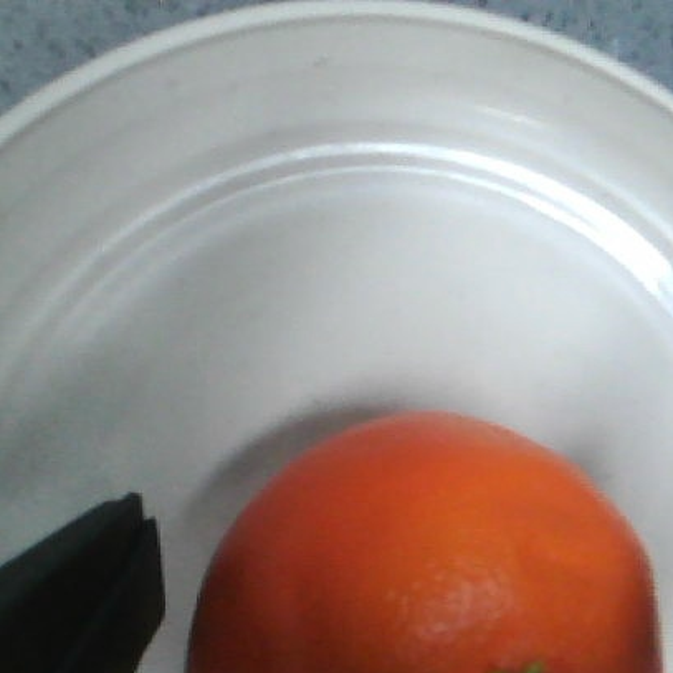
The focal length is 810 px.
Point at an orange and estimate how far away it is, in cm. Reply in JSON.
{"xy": [424, 606], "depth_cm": 9.7}
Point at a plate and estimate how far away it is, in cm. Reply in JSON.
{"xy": [415, 247], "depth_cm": 16.5}
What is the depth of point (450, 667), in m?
0.10
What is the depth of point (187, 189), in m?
0.15
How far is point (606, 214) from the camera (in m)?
0.17
